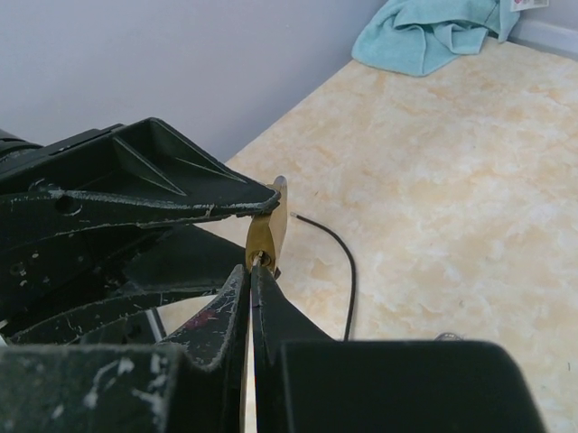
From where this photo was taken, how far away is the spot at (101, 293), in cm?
17.2 cm.

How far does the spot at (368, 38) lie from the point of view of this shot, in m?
0.753 m.

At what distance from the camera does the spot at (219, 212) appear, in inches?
6.0 in.

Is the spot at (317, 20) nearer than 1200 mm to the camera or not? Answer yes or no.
Yes.

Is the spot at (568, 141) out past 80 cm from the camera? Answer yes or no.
No.

